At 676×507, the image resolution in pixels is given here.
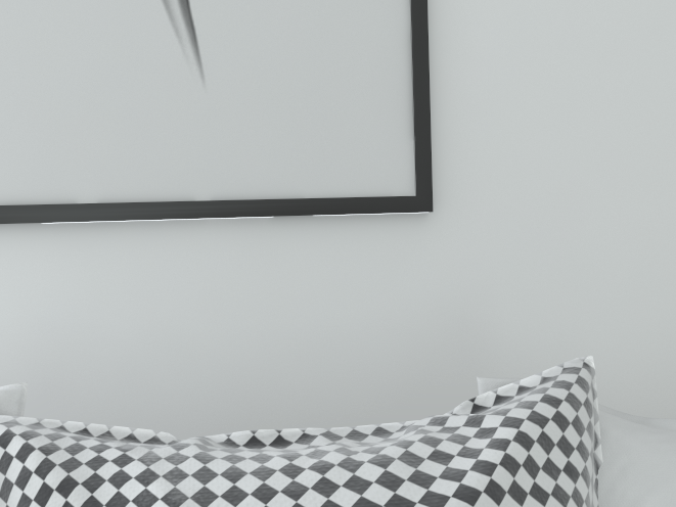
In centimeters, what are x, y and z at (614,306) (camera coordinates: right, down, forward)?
(36, 7, 117)

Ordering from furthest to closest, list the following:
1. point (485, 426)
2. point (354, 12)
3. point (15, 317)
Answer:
point (354, 12) > point (15, 317) > point (485, 426)

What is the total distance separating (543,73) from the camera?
114cm

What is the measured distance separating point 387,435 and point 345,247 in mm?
379

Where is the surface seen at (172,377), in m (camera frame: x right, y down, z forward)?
(-0.19, 0.14, 1.04)

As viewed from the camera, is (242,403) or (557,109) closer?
(242,403)

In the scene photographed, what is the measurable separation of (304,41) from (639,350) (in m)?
0.58

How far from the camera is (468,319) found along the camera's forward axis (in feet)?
3.69

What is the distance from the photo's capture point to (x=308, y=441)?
735mm

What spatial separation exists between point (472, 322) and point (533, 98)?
0.95 ft

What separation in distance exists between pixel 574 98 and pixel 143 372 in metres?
0.63

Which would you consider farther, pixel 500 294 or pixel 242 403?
pixel 500 294

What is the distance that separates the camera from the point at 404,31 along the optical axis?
1.09m

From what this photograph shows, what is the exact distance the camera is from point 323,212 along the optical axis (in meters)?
1.06

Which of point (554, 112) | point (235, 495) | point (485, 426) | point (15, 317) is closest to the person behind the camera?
point (235, 495)

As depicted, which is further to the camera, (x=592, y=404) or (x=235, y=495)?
(x=592, y=404)

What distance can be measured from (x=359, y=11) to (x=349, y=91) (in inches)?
3.7

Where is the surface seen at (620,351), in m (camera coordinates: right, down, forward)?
(0.37, 0.13, 1.17)

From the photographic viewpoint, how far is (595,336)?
3.82 ft

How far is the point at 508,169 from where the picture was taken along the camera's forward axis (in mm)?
1132

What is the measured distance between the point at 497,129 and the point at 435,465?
577mm

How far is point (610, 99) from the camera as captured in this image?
1.16m

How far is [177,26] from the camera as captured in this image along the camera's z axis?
1.02m
